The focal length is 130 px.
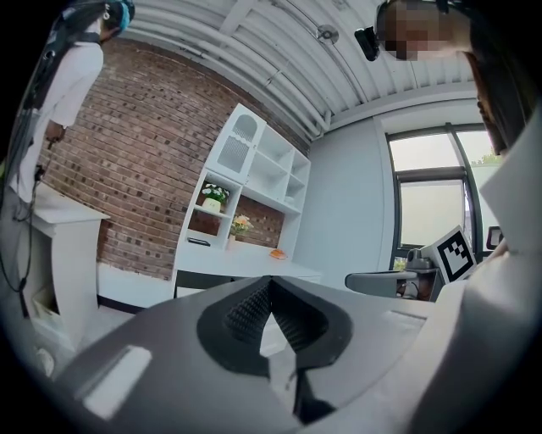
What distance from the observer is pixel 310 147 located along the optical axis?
2.03 meters

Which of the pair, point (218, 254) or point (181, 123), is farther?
point (181, 123)

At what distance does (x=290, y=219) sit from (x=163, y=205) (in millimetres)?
1234

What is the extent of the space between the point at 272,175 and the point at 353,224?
1007 millimetres

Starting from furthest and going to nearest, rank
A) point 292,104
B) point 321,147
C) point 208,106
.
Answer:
point 321,147 → point 292,104 → point 208,106

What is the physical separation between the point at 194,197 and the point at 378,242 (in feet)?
5.03

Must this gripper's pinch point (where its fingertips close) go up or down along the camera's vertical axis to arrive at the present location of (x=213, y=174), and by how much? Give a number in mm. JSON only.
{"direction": "up", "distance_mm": 329}

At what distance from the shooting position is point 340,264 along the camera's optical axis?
1180 millimetres

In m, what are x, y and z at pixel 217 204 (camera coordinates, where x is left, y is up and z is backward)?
(0.386, 0.075, -0.856)

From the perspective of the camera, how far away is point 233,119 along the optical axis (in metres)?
0.84

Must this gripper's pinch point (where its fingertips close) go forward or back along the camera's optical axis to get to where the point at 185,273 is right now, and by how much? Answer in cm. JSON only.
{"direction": "forward", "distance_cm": 28.6}

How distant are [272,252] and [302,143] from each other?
1.77 meters

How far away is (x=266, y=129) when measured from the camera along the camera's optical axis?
1090 mm

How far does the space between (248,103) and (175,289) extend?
6.193 ft

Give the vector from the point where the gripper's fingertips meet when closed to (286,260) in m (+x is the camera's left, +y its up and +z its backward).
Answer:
(-0.141, -0.414, -1.161)

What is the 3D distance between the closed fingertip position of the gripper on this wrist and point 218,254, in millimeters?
725

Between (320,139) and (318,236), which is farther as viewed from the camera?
(320,139)

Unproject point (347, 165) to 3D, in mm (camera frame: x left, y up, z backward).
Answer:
(-960, 632, -1434)

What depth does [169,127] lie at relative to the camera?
0.79 meters

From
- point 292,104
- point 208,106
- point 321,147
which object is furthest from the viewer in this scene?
point 321,147

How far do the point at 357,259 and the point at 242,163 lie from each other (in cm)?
134.6

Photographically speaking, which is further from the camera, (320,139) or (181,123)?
(320,139)

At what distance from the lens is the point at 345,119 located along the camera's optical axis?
149.7cm

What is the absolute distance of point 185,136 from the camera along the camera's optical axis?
886 mm

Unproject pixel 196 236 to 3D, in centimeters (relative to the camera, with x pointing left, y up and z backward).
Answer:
(59.6, -17.2, -92.3)

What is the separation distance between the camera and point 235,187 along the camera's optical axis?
94.3 centimetres

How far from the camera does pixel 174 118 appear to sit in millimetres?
797
